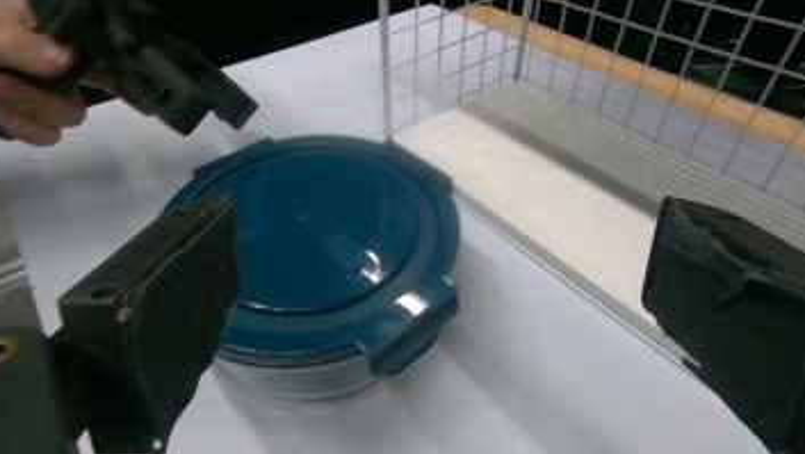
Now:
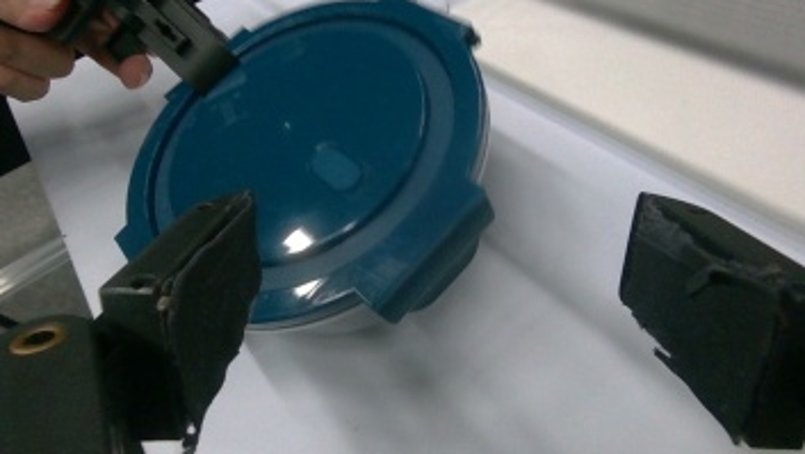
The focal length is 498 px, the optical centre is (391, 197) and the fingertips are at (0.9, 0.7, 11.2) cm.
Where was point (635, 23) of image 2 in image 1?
[566, 159]
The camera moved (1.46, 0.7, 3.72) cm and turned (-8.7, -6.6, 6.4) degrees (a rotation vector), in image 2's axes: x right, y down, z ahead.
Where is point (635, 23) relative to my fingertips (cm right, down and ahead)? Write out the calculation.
Same point in image 1: (566, 159)
Lens distortion: small
Corrected for the turn = (566, 159) rotated by (8.7, 6.6, -6.4) degrees = (629, 53)
Shift in y = 53 - 23 = 30 px
Pixels from centre = 53 - 197 = -144 px
Depth = (focal length * move down - pixels from centre * move ahead) / shift = (498 * 0.7 - (-144) * 3.72) / 30 = (348.6 - (-535.68)) / 30 = 884.28 / 30 = 29.5 cm
Right of the camera ≈ 14.6 cm
Down from the camera ≈ -10.4 cm
Offset = (right, down, depth) - fingertips = (14.6, -10.4, 29.5) - (0.9, 0.7, 11.2) = (13.7, -11.1, 18.3) cm
Would the fingertips close on that exact spot? no
